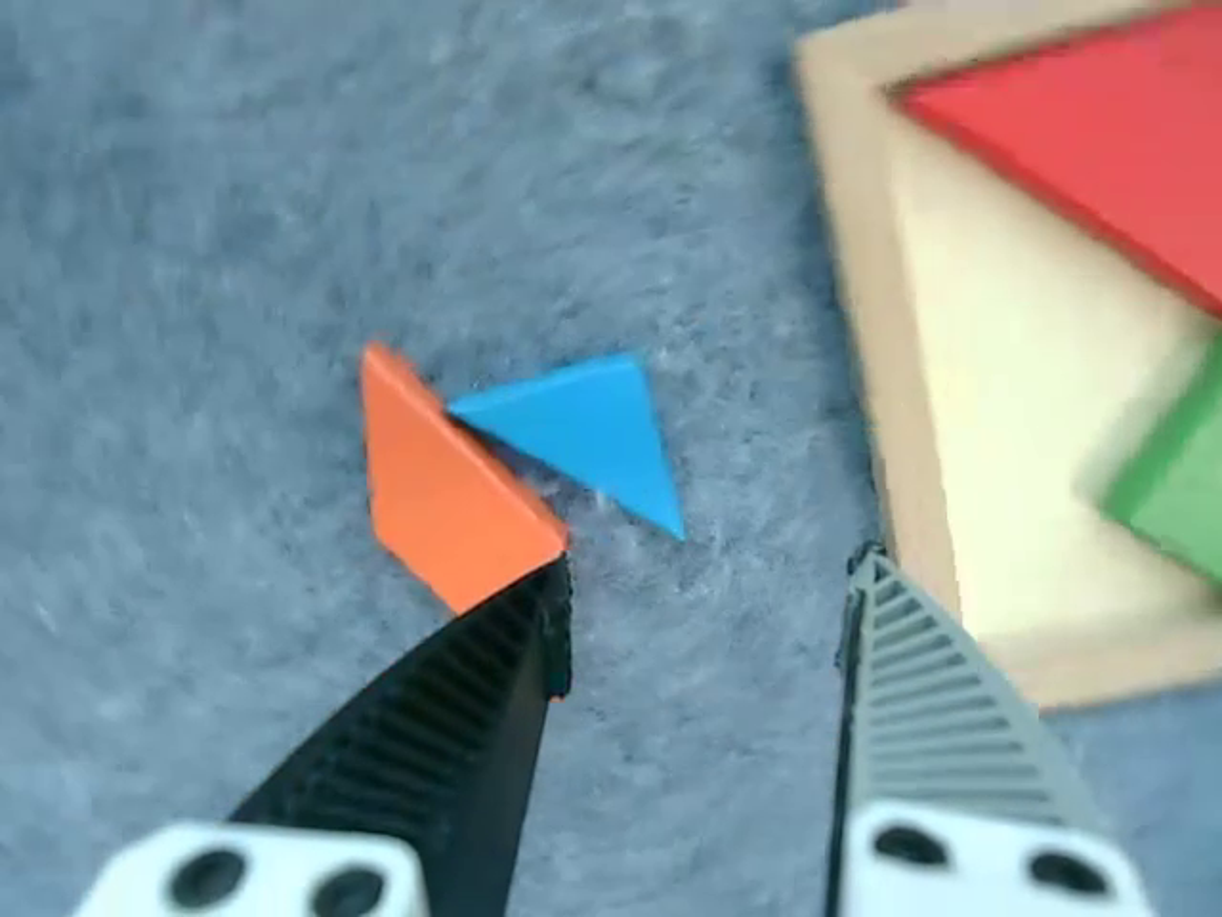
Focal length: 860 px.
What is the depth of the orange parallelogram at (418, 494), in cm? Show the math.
Actual size: about 2.5 cm
Opposite edges: (376, 536), (474, 440)
Size in pixels = sqrt((474 - 376)^2 + (536 - 440)^2) = 137 px
Depth = focal length * actual size / size in pixels = 860 * 2.5 / 137 = 15.7 cm
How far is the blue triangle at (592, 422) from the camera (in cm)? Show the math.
Actual size: about 2.4 cm
Opposite edges: (564, 475), (630, 354)
Size in pixels = sqrt((630 - 564)^2 + (475 - 354)^2) = 138 px
Depth = focal length * actual size / size in pixels = 860 * 2.4 / 138 = 15.0 cm
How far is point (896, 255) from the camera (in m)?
0.146
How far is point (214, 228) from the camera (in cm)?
15.1
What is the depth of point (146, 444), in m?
0.162
